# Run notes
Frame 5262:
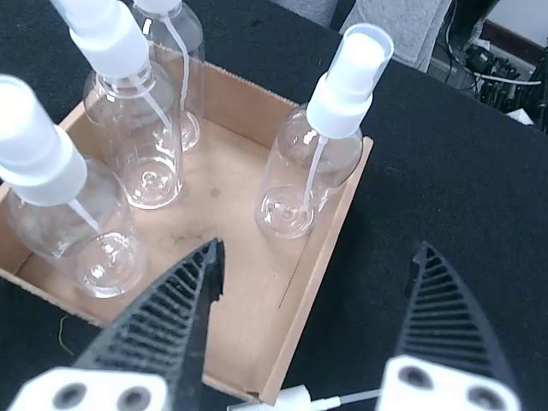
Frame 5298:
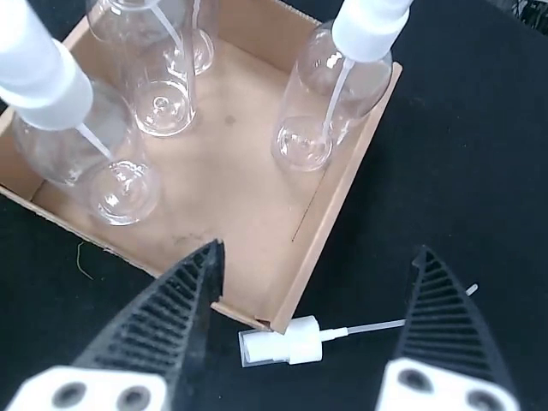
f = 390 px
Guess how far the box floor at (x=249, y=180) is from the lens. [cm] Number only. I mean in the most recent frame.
23.1

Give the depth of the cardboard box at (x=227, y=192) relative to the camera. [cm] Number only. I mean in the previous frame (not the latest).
25.2

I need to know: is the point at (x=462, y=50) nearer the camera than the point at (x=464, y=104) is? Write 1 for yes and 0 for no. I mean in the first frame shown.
0

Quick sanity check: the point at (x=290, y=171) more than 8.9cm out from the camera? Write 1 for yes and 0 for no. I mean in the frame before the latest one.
1

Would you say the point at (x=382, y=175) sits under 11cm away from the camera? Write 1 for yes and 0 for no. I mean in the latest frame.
0

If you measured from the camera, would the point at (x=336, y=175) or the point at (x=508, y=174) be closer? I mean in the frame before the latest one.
point at (x=336, y=175)

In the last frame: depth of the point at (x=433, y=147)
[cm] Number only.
25.3

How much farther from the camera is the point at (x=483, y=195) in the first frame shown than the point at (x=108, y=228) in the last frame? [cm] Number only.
6.7

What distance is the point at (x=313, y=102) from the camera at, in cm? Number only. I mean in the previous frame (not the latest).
15.4

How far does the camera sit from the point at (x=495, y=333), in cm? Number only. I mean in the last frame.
22.5

